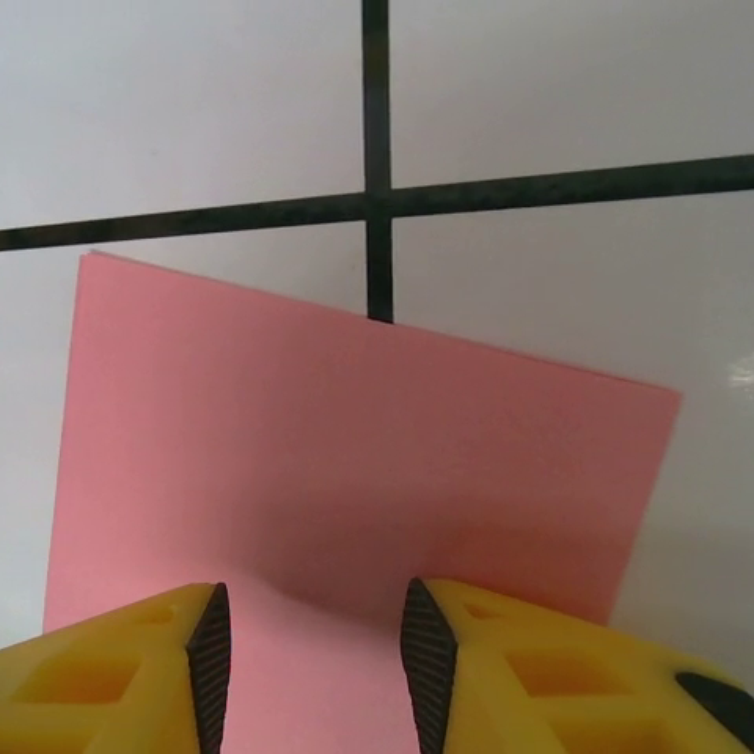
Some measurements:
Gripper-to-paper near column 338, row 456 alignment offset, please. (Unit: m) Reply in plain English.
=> Needs 0.003m right and 0.020m up to point at the paper near column 338, row 456.
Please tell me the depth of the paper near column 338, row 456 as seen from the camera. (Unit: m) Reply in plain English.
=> Roughly 0.095m from the viewpoint.
